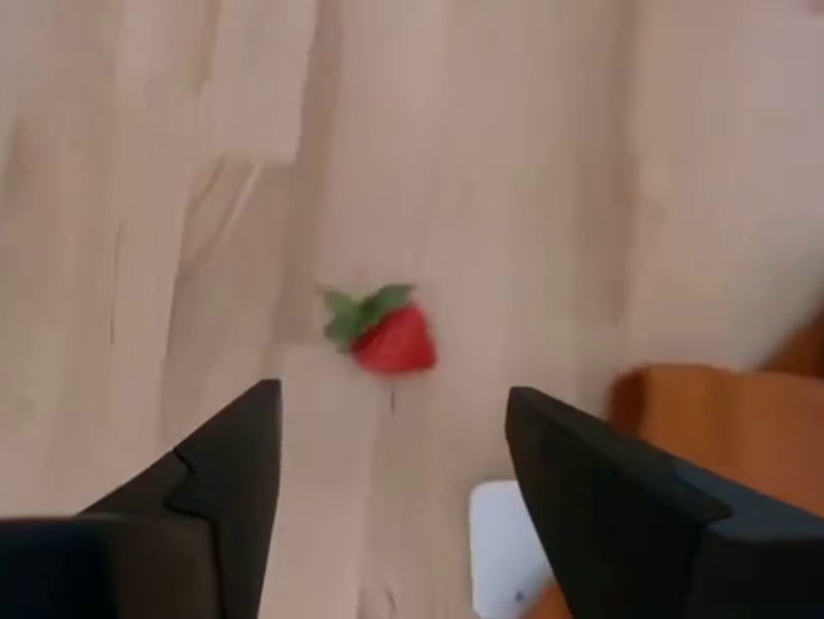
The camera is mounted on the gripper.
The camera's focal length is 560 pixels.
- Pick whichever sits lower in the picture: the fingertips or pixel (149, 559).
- pixel (149, 559)
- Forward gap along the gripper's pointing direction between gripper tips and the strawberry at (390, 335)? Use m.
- 0.090 m
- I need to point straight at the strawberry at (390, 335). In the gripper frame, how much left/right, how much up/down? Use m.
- right: 0.008 m, then down: 0.023 m
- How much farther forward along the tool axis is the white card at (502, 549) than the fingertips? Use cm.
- 6.8 cm
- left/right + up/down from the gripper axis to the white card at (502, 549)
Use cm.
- right: 5.1 cm, then down: 10.1 cm
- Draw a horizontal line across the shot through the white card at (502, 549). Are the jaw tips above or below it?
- above
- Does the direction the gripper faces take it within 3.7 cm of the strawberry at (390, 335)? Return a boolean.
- true
